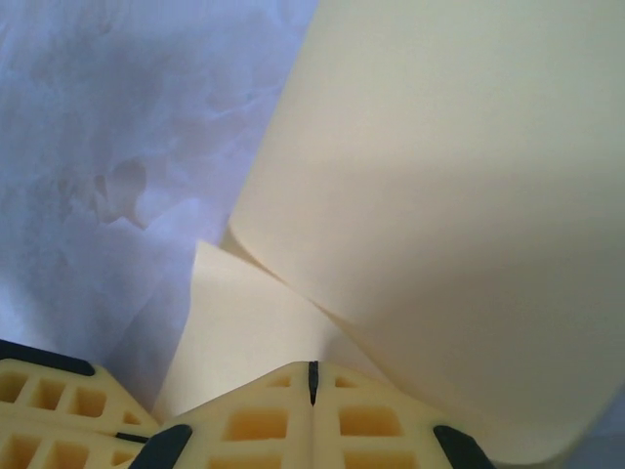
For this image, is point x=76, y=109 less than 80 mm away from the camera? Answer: no
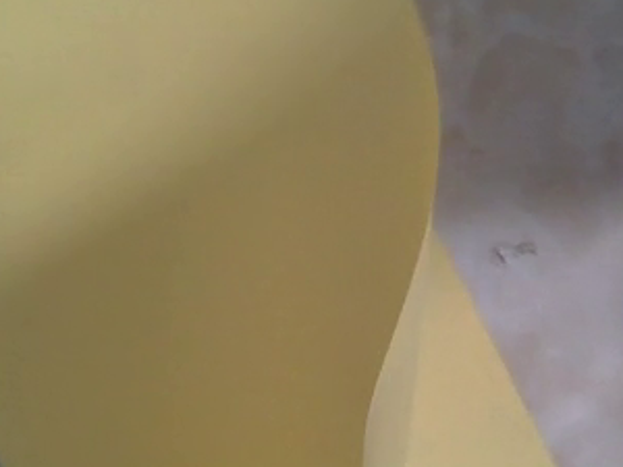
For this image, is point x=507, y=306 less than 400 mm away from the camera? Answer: yes
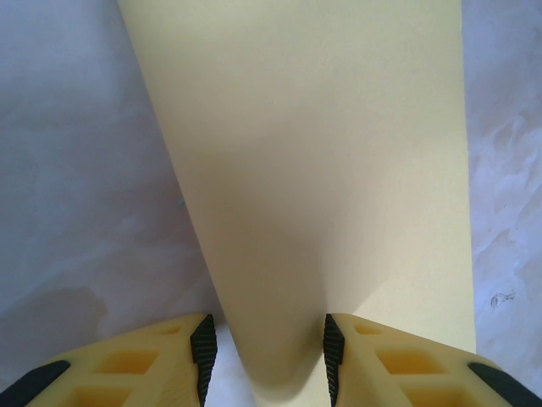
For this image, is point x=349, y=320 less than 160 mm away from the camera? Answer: yes
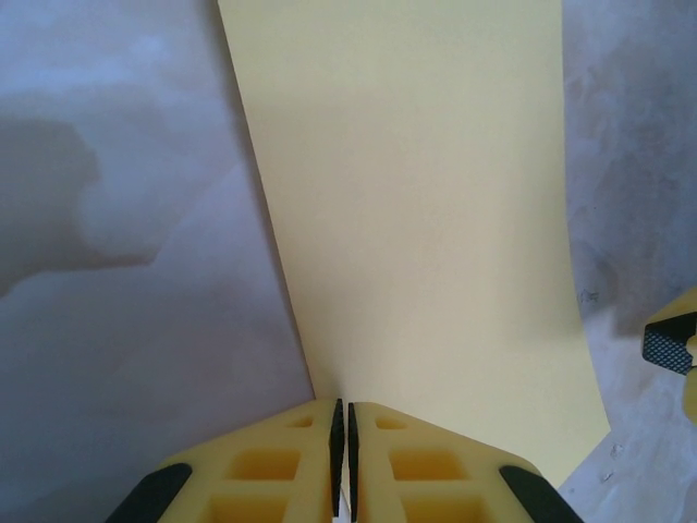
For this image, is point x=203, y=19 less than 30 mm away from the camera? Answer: no
